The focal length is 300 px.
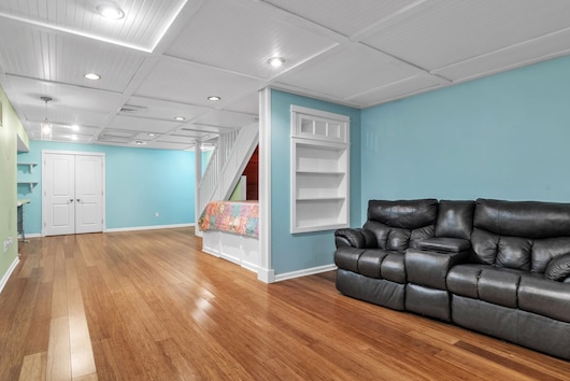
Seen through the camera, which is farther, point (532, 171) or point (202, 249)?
point (202, 249)

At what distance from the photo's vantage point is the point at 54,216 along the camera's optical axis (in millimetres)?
7141

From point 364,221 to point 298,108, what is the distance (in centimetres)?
209

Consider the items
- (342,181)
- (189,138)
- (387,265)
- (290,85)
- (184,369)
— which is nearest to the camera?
(184,369)

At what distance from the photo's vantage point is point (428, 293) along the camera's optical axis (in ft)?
9.34

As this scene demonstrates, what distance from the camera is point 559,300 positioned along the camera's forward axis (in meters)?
2.21

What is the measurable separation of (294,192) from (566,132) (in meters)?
2.78

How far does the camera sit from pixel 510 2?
210cm

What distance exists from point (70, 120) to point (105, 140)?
232 cm

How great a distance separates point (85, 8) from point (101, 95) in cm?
209

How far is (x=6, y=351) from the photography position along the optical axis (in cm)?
208

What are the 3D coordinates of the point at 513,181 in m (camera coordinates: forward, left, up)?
(3.34, -2.41, 0.11)

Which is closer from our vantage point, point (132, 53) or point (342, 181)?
point (132, 53)

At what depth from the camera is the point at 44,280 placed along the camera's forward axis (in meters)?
3.68

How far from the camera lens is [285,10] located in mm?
2047

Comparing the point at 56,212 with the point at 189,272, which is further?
the point at 56,212

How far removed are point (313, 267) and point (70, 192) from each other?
22.5 feet

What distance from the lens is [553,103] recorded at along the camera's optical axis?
3.07 m

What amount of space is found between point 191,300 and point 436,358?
2243 mm

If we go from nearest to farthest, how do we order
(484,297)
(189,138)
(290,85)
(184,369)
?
(184,369) → (484,297) → (290,85) → (189,138)

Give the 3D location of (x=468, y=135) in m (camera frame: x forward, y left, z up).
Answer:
(3.66, -2.15, 0.66)

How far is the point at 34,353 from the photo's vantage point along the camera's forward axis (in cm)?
208

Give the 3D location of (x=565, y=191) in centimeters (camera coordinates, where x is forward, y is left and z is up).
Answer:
(304, -264, 0)
